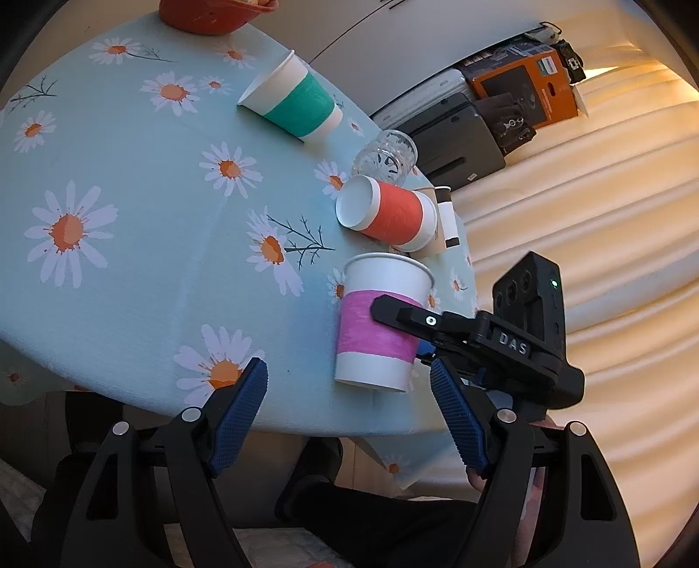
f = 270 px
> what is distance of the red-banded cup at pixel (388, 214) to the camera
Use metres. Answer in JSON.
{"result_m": 0.243}
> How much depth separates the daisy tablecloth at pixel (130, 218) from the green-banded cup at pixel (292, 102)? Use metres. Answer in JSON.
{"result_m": 0.078}
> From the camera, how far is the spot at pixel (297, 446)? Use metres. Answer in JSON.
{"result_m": 0.588}
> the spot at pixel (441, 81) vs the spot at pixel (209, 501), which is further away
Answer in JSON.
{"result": "spot at pixel (441, 81)"}
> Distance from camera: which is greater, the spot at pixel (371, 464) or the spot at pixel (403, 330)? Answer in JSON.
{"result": "spot at pixel (371, 464)"}
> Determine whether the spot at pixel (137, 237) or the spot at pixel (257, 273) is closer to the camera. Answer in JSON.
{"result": "spot at pixel (137, 237)"}
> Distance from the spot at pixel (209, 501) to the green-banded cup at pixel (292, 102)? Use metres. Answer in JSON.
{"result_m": 0.267}
